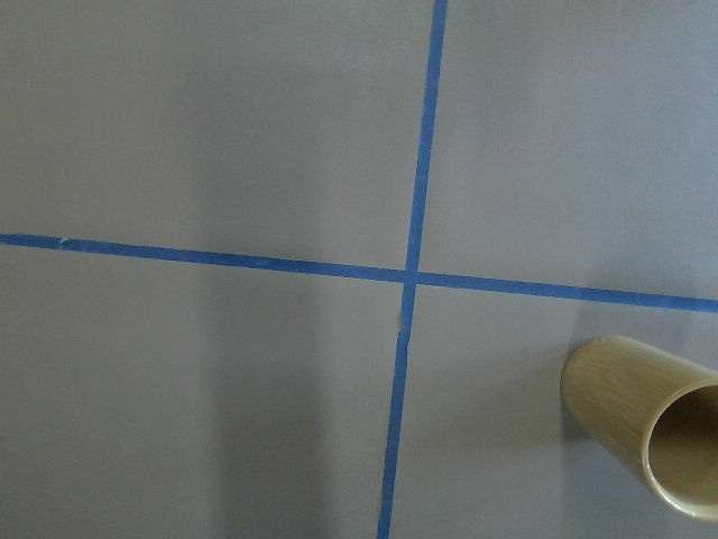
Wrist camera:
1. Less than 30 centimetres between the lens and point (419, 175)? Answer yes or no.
No.
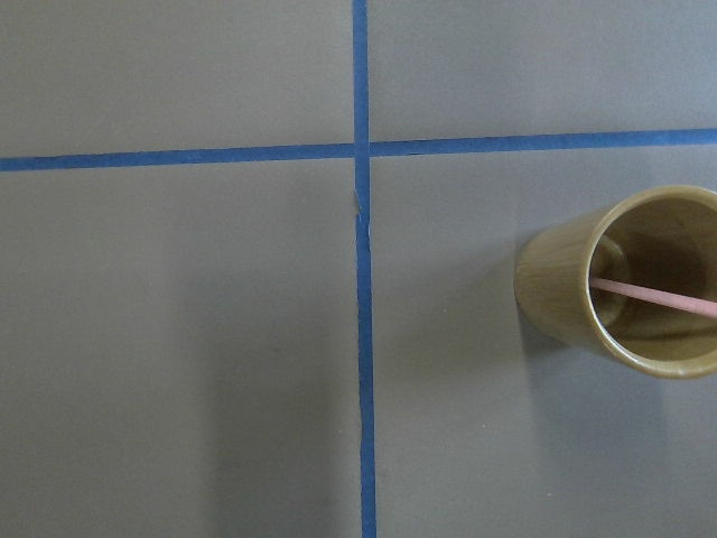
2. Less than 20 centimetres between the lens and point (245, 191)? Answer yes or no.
No.
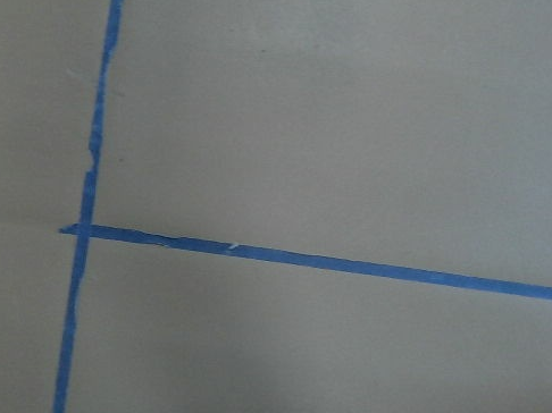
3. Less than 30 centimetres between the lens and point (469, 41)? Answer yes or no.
No.
